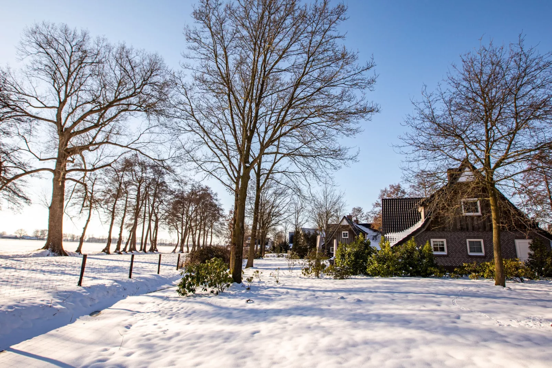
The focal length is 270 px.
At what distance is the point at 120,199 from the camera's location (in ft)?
96.7

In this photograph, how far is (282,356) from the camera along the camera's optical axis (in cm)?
362

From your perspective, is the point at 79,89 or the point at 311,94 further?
the point at 79,89

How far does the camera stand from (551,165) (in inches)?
346

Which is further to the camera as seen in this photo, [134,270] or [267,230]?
[267,230]

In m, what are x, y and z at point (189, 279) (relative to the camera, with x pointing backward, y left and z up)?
(-9.15, 2.97, -3.30)

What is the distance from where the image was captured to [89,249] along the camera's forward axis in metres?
39.9

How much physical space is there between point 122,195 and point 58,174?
12522mm

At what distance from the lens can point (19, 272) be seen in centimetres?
927

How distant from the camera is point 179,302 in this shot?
729cm

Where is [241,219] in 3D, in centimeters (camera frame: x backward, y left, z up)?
(-1029, 133, -139)

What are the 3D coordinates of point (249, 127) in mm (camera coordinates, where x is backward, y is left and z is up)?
(-11109, 1131, 2370)

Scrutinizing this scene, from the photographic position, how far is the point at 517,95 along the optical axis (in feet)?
31.6

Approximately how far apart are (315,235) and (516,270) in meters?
32.1

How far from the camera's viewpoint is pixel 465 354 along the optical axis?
11.3 ft

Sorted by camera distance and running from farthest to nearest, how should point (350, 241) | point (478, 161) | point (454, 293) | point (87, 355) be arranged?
point (350, 241) > point (478, 161) > point (454, 293) > point (87, 355)

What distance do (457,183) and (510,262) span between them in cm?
471

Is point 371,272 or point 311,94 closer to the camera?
point 311,94

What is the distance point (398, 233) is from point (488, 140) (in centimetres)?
1150

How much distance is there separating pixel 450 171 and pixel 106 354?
1234 centimetres

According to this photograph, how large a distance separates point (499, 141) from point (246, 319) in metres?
11.1

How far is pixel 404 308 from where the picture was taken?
6055 millimetres

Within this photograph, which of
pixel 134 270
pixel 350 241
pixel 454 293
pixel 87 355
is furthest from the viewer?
pixel 350 241
